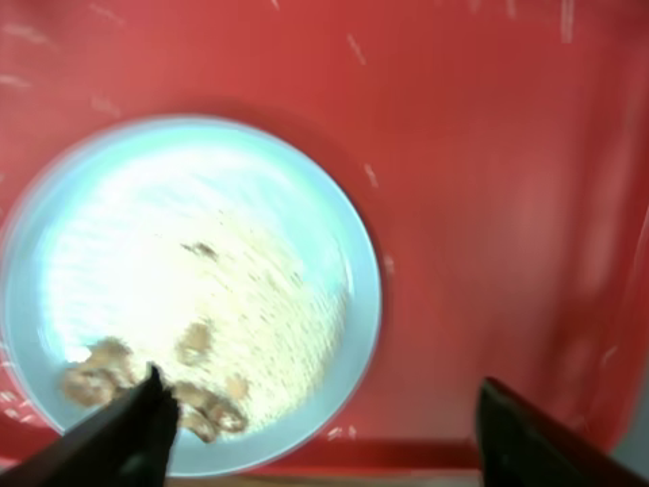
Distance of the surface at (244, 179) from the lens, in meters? Depth: 0.23 meters.
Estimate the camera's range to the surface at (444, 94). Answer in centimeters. 25 centimeters from the camera.
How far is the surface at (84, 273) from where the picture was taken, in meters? It's about 0.23 meters away.
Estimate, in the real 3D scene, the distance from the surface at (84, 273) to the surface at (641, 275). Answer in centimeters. ~33 centimeters
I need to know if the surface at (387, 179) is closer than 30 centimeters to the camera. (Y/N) Y.
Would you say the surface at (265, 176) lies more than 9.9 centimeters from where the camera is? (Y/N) Y.
